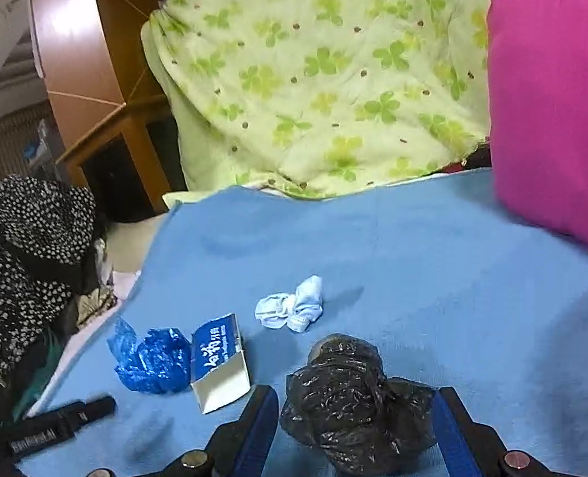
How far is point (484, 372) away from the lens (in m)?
0.211

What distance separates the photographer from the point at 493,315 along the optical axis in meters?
0.254

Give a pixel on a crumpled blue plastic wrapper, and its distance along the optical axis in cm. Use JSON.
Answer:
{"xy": [149, 360], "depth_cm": 32.5}

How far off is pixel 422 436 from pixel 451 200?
44.5cm

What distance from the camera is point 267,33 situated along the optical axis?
909 millimetres

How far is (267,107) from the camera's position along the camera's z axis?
3.077 ft

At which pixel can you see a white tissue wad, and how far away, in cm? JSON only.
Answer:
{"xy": [289, 307], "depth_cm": 35.2}

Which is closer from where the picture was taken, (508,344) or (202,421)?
(508,344)

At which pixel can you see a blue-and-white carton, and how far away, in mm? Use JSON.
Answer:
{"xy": [220, 363], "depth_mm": 275}

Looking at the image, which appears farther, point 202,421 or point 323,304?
point 323,304

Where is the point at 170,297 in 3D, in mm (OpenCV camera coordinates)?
(-215, 93, 564)

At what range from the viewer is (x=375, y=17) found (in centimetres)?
80.5

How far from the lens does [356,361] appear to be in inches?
8.01

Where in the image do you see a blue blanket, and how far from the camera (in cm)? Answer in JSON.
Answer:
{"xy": [458, 270], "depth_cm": 32.6}

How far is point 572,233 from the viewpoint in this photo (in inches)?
11.41

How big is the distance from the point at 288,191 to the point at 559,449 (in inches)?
28.08

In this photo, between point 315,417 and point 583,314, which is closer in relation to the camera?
point 315,417

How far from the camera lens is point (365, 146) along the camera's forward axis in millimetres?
817

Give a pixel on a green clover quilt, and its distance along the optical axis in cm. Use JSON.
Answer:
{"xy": [335, 46], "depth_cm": 86.9}

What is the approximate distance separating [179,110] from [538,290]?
3.711 feet

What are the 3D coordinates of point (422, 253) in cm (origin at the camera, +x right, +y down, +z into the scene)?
(14.9, 1.6, 38.2)

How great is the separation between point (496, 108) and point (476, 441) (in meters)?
0.423

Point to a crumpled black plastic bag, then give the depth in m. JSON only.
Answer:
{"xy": [357, 410], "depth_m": 0.163}
